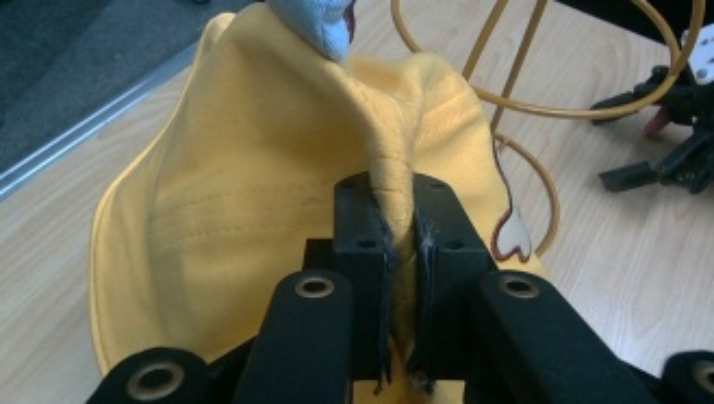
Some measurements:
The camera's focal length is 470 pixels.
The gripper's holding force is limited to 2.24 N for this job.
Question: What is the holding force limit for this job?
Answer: 2.24 N

Question: Along the viewing direction, how far away is point (85, 303), in inches? Leave out the unit.
Answer: 13.4

Question: i need the depth for point (20, 318)
Give it in inches. Leave out the unit.
Answer: 13.0

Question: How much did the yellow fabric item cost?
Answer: The photo doesn't show a price, so I can't tell what it cost.

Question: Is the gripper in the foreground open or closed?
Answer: Closed on yellow fabric

Question: Point (463, 322) or the yellow hat located at (244, 198): which one is nearer the camera?
Answer: point (463, 322)

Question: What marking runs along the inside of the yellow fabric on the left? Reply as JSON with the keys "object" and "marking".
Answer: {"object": "yellow fabric", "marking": "lines of stitching"}

Question: What is the depth value of point (176, 357), in inches? Leave out the unit.
Answer: 2.4

